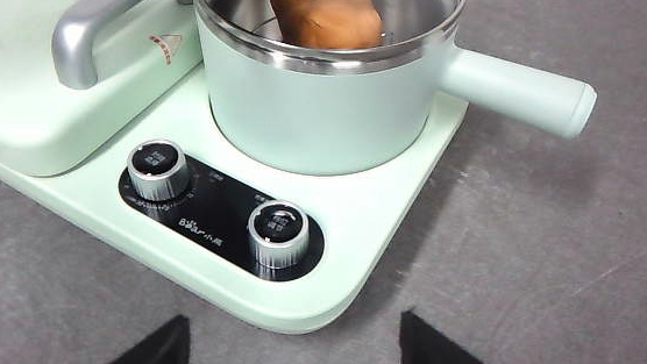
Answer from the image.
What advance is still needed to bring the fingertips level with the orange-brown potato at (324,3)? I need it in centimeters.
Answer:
Roughly 22.1 cm.
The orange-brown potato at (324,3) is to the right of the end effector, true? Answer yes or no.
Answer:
yes
